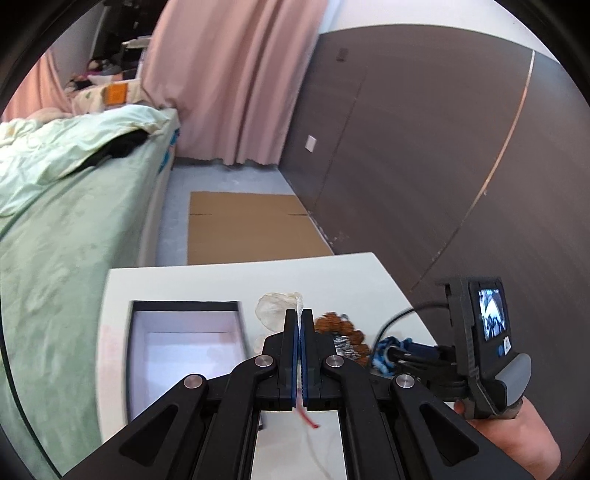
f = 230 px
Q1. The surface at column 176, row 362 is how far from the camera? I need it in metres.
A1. Roughly 0.187 metres.

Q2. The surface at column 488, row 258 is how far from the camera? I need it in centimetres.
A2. The camera is 45.8 centimetres from the surface at column 488, row 258.

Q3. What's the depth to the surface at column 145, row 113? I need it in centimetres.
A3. The depth is 51.2 centimetres.

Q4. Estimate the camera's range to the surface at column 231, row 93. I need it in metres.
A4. 1.131 metres.

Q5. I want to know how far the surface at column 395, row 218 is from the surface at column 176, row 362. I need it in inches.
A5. About 31.4 inches, straight-line.

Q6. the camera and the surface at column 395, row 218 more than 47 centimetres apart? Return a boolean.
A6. true

